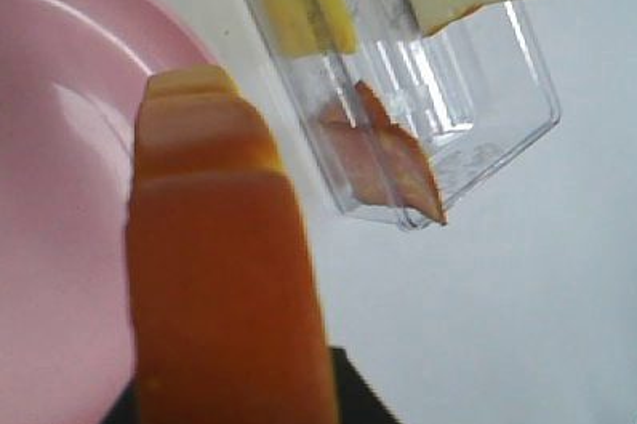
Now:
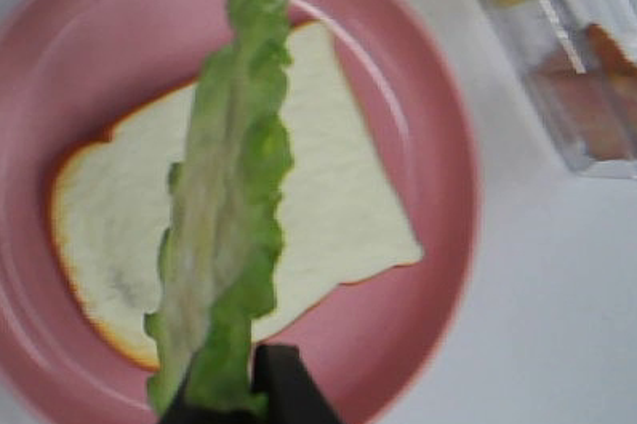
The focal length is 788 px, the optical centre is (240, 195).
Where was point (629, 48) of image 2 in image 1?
[390, 107]
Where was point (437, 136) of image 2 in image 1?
hidden
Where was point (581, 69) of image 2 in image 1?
[354, 123]
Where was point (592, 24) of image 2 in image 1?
[361, 82]
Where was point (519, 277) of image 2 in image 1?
hidden
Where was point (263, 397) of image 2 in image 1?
on the gripper
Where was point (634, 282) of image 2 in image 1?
[385, 313]
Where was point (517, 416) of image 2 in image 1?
out of view
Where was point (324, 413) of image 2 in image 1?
on the gripper
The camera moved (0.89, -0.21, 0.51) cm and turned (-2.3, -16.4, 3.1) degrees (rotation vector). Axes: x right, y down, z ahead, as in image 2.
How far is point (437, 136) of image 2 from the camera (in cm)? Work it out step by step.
Same point in image 1: hidden, so can't triangulate
Estimated depth: about 32.9 cm
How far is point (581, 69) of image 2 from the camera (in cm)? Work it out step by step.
Same point in image 1: (354, 123)
Lens distortion: small
Without the rotation = (354, 123) rotated by (2.3, 16.4, -3.1) degrees = (597, 70)
Parallax in x = 597 - 581 = 16 px
Pixels from centre = 597 - 240 = 357 px
Depth = (focal length * move right - pixels from centre * move ahead) / parallax = (788 * 0.89 - 357 * 0.51) / 16 = (701.32 - 182.07) / 16 = 519.25 / 16 = 32.5 cm
